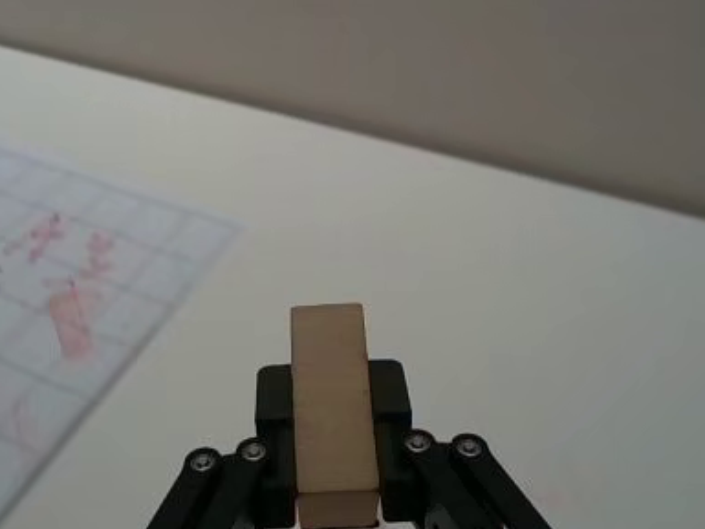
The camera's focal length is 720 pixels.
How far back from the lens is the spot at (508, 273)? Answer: 0.345 metres
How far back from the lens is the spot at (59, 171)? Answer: 0.377 metres
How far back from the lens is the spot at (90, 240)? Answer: 0.346 metres
